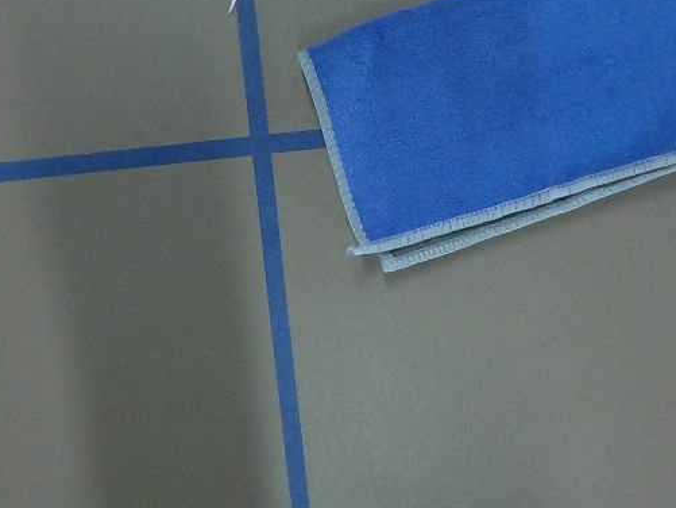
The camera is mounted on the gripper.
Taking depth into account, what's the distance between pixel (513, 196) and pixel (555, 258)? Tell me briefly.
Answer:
Around 41 mm, point to point.
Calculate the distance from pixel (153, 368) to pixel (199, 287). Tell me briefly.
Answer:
Close to 50 mm.
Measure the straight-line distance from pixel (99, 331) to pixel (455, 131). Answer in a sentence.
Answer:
The distance is about 215 mm.
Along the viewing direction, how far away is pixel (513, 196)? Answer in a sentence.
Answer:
The depth is 317 mm.
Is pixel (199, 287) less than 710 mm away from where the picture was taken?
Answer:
yes
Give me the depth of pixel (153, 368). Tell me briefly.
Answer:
Looks like 340 mm.
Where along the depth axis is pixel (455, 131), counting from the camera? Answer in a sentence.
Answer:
That's 315 mm.
